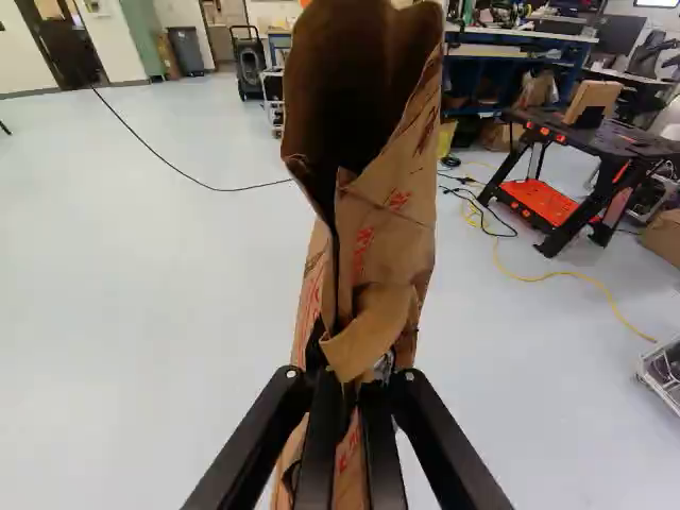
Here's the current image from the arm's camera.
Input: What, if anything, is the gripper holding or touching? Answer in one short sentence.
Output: The gripper is holding a crumpled piece of brown paper with red printing on it.
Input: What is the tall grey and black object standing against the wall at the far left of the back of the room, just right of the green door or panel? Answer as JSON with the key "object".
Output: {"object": "trash bin"}
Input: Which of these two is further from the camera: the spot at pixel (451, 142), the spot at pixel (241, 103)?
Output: spot at pixel (241, 103)
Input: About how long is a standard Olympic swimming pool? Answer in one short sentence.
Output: An Olympic swimming pool is 50 metres long.
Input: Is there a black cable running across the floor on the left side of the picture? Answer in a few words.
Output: Yes, there is.
